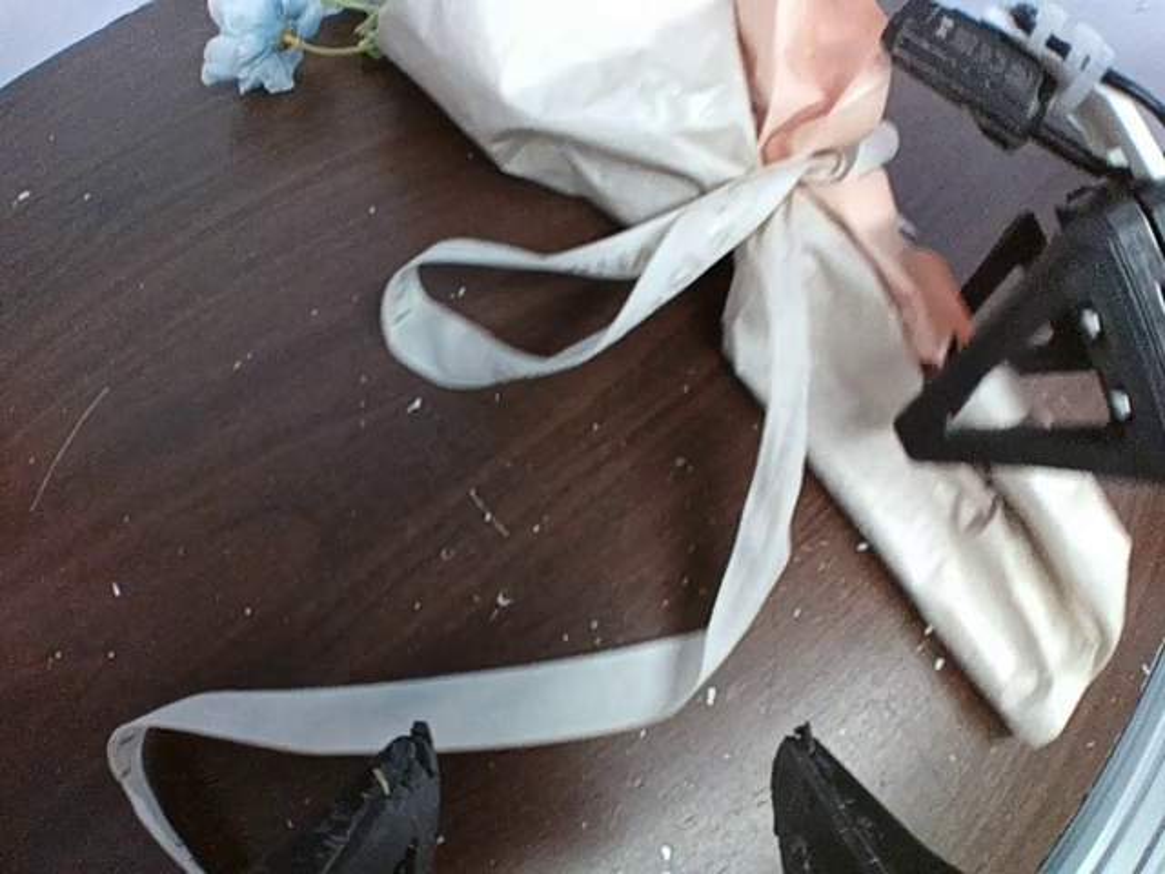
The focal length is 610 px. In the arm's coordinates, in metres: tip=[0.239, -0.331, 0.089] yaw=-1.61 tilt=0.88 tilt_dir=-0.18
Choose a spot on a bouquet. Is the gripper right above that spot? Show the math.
Bouquet: pixel (714, 122)
Spot straight below the gripper: (564, 746)
Offset right in the image ~ 0.038 m
Offset up in the image ~ 0.183 m
Image right, in the arm's axes = (cos(yaw), sin(yaw)) = (cos(-1.61), sin(-1.61)) = (-0.039, -0.999)
Image up, in the arm's axes = (-sin(yaw), cos(yaw)) = (0.999, -0.039)
Move = offset right * image right + offset up * image up = 0.038 * (-0.039, -0.999) + 0.183 * (0.999, -0.039) = (0.181, -0.045) m
New position = tip + move = (0.239, -0.331) + (0.181, -0.045) = (0.420, -0.376) m
Length of the move = sqrt(0.181**2 + (-0.045)**2) = 0.187 m
Lined up (within 0.02 m)? 0.187 >= 0.02, so no
